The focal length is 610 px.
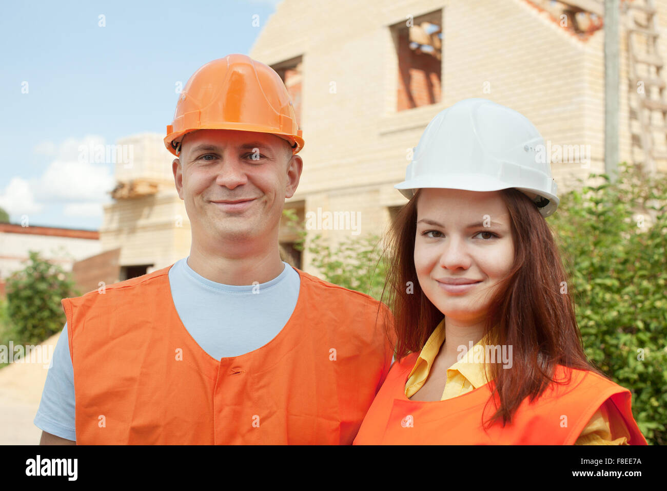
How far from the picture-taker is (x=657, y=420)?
4191 mm

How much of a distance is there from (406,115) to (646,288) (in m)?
6.29

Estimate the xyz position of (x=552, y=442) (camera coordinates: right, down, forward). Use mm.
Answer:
(610, 550, 1691)

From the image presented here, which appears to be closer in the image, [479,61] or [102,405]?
[102,405]

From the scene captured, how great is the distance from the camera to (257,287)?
7.99 ft

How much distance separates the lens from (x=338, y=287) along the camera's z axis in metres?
2.73

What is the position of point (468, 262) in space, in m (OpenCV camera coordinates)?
(0.43, 0.05, 1.93)

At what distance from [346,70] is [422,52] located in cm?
155

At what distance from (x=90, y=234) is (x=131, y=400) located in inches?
1092

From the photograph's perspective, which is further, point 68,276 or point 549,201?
point 68,276

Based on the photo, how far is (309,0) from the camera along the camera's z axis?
1202 centimetres

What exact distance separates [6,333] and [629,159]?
13169mm

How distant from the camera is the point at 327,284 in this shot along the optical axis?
268 cm

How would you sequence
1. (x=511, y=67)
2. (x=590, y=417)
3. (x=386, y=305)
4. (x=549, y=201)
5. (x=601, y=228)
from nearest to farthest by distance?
(x=590, y=417)
(x=549, y=201)
(x=386, y=305)
(x=601, y=228)
(x=511, y=67)

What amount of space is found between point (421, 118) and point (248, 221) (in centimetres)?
783

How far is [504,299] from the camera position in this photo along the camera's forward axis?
1945mm

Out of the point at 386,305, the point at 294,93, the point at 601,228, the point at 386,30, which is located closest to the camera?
the point at 386,305

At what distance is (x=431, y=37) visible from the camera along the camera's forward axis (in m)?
11.2

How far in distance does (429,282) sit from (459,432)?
50 cm

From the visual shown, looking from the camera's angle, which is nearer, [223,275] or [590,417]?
[590,417]

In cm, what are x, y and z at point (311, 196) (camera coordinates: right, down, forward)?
(-41, -93, 1155)

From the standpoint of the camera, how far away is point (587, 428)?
1.69 meters

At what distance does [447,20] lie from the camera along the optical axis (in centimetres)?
954
